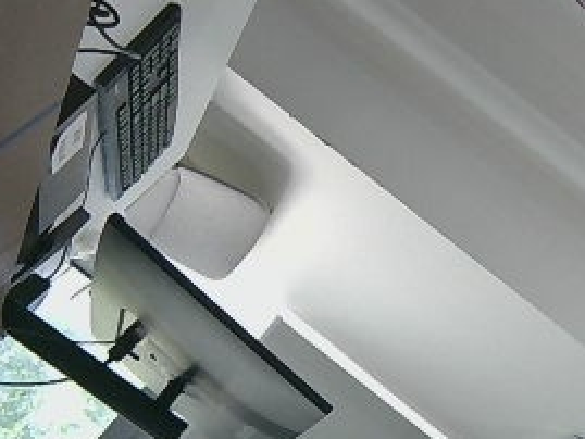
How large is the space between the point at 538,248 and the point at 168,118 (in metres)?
1.260

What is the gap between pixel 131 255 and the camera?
1.115m

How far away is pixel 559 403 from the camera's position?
8.444 ft

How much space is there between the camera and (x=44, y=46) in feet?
2.435

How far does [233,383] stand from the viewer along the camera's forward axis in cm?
118.0

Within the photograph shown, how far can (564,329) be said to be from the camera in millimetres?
2404

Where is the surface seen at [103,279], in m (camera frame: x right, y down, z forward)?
(-0.222, 0.072, 1.218)

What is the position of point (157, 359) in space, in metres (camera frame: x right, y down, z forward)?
(-0.171, 0.180, 1.302)

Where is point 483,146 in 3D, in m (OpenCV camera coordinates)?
(0.495, -0.189, 2.595)

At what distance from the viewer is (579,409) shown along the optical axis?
100.15 inches

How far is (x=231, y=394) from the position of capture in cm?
121.3

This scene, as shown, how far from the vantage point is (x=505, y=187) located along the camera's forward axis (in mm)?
2550

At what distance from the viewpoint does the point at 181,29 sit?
1308 mm
